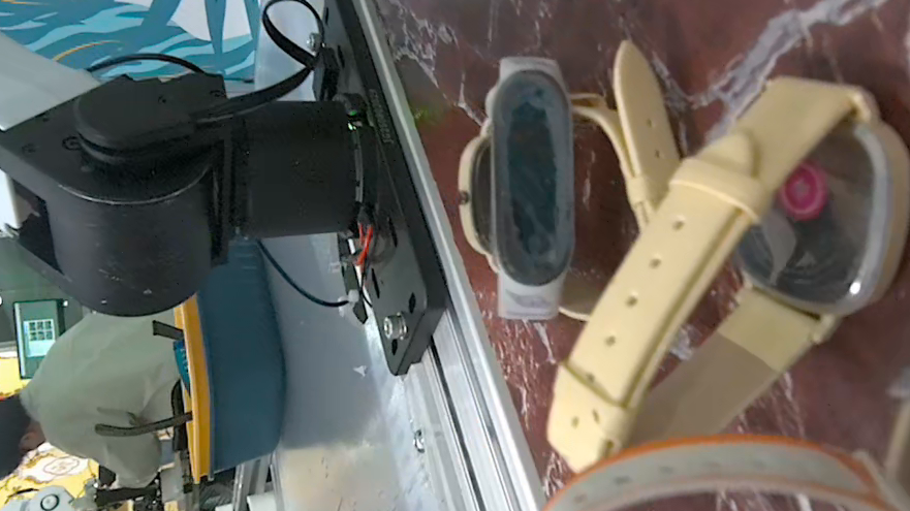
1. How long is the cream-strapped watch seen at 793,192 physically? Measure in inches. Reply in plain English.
About 2.9 inches.
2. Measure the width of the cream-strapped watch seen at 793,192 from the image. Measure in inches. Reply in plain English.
1.5 inches, roughly.
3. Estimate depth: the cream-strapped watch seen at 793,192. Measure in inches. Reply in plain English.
Roughly 4.7 inches from the viewpoint.
